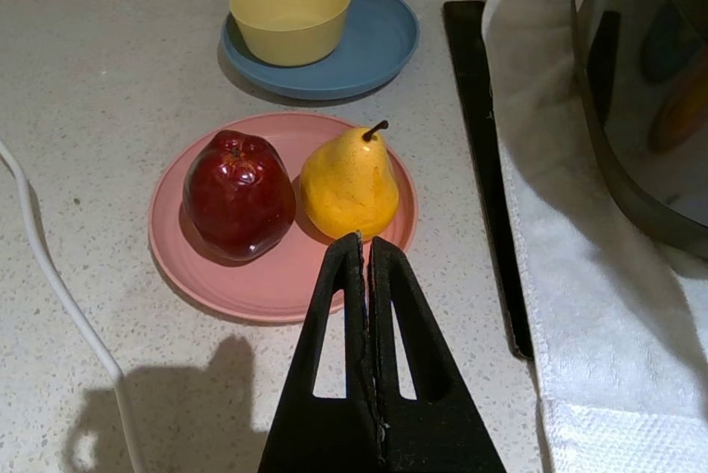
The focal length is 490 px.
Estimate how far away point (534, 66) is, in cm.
45.0
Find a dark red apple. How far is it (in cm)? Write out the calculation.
Position in the image: (239, 194)
Edge pixels: (207, 144), (272, 247)
Size in pixels = √((272 − 207)² + (247 − 144)²) = 122 px
True size ≈ 7.5 cm
Depth = focal length × true size / size in pixels = 490 × 7.5 / 122 = 30.1 cm
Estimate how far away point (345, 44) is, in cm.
48.5
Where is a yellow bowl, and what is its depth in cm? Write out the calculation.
Position in the image: (292, 28)
Edge pixels: (241, 33), (341, 33)
Size in pixels = 341 − 241 = 100 px
True size ≈ 9.6 cm
Depth = focal length × true size / size in pixels = 490 × 9.6 / 100 = 47.0 cm
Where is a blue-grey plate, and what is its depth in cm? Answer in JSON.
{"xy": [368, 58], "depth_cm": 47.2}
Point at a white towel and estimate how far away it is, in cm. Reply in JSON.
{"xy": [659, 325], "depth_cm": 31.4}
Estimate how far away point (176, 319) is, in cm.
31.9
